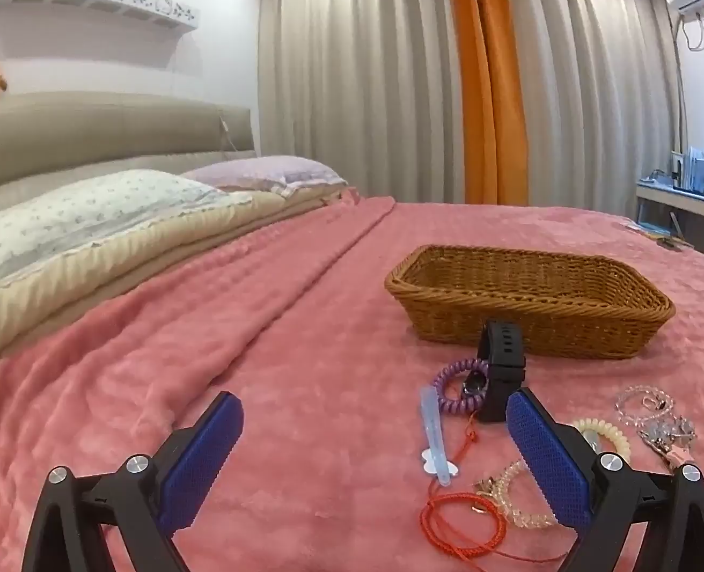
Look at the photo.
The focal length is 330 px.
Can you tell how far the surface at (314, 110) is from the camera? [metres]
2.014 metres

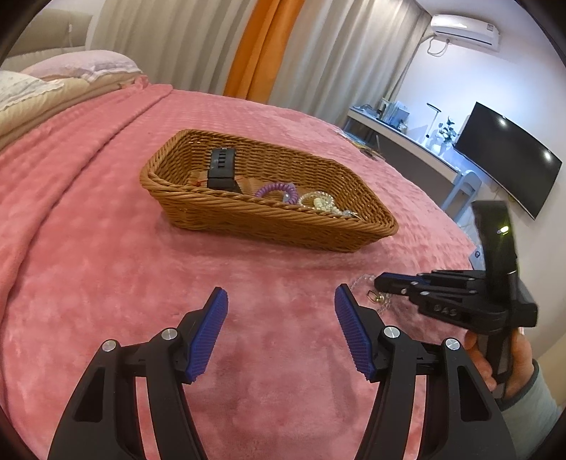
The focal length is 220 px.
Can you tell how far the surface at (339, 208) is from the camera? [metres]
0.341 metres

